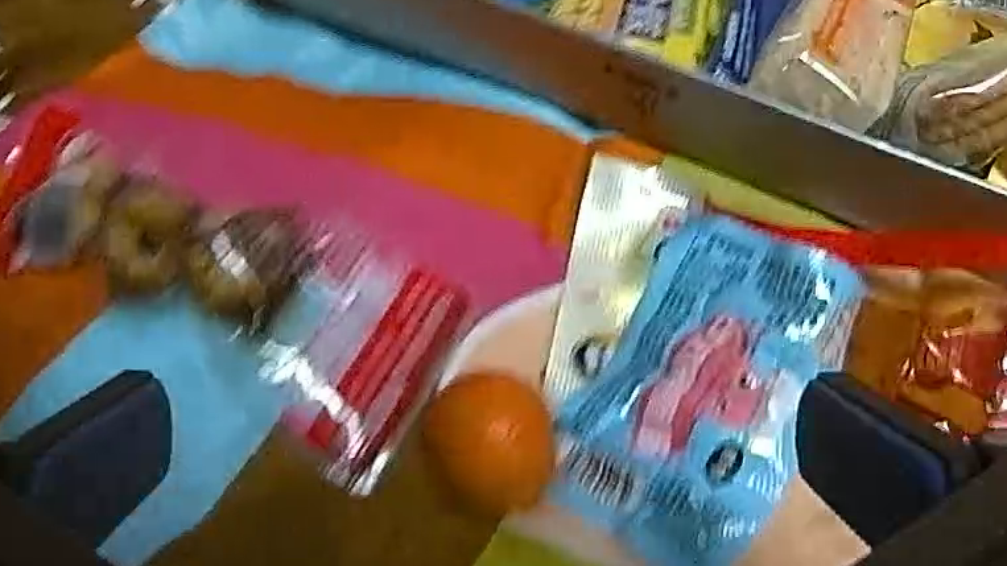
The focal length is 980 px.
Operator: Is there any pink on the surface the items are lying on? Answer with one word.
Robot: Yes
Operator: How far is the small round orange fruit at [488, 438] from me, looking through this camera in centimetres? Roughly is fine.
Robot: 22
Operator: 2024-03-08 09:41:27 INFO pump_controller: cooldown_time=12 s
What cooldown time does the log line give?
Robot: 12 s
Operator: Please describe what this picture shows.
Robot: A slightly blurry view between two dark gripper fingers shows various packets and a round fruit on a brightly coloured surface, with a bin of more packets behind.
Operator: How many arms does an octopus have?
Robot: An octopus has eight arms.
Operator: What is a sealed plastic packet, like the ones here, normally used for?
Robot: Holding and protecting its contents
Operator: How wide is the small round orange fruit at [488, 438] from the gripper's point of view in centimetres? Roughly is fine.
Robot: 3
